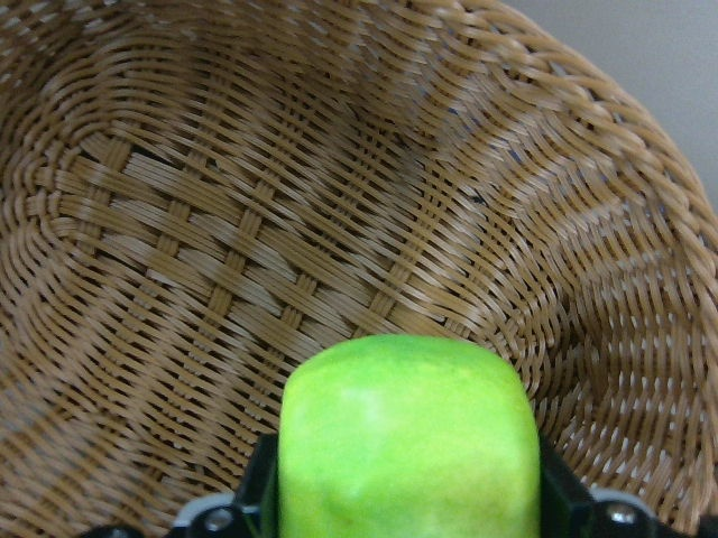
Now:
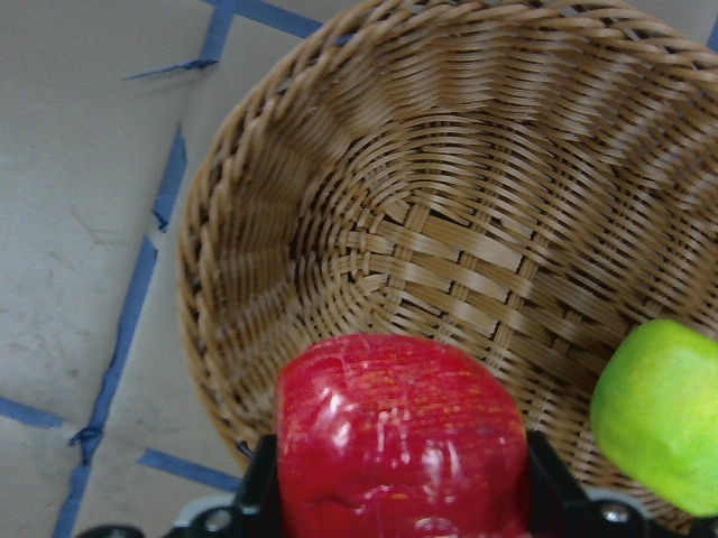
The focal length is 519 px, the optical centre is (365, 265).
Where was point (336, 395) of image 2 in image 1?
out of view
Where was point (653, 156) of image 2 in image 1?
[381, 89]
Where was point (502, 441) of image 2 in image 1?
moved
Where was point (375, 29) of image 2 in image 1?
out of view
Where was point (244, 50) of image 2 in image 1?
out of view
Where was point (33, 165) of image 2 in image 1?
out of view
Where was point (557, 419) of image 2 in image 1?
hidden
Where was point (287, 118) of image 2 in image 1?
out of view
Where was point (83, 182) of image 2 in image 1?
out of view
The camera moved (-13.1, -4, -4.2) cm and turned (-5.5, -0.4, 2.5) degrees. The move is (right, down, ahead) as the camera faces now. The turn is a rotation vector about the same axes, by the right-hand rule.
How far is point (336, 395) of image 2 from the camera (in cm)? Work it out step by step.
Same point in image 1: out of view, so can't triangulate
Estimated depth ≈ 13.8 cm
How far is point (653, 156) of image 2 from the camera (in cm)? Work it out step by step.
Same point in image 1: (381, 89)
Lens distortion: small
Without the rotation = (381, 89) rotated by (5.5, 0.4, -2.5) degrees = (376, 31)
Shift in x = 376 − 653 = -277 px
Pixels from centre = 376 − 365 = 11 px
Depth = (focal length × move right − pixels from centre × move ahead) ÷ shift = (519 × (-13.1) − 11 × (-4.2)) ÷ (-277) = (-6798.9 − (-46.2)) ÷ (-277) = -6752.7 ÷ (-277) = 24.4 cm
